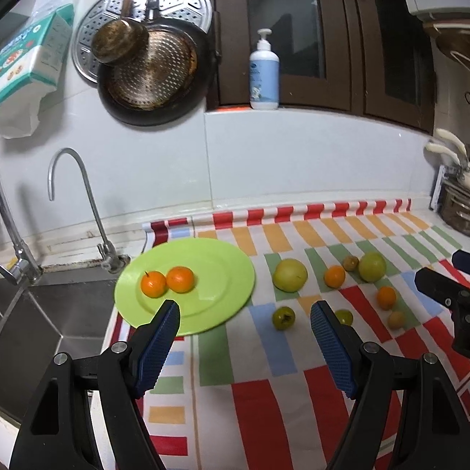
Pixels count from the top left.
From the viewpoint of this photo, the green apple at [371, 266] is 30.3 cm away.
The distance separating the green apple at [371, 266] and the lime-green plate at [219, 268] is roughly 24.5 cm.
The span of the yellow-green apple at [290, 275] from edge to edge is 4.8 cm.
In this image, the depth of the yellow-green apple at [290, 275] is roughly 29.8 cm.
